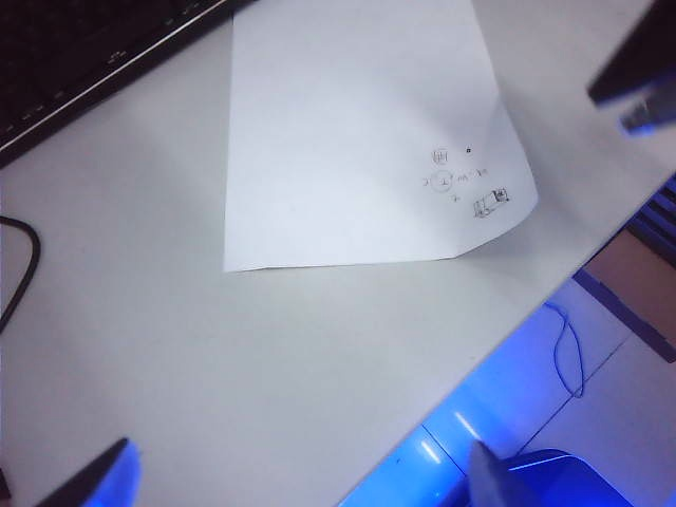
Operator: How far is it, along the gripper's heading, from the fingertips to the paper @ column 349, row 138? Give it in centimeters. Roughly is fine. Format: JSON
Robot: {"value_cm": 28}
